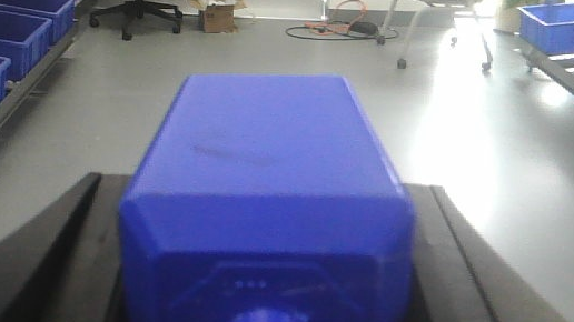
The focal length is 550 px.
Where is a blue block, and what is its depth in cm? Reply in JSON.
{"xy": [261, 134], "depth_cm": 9.5}
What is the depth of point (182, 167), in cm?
8.5
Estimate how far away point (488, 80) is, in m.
2.96
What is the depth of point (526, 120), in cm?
251.3
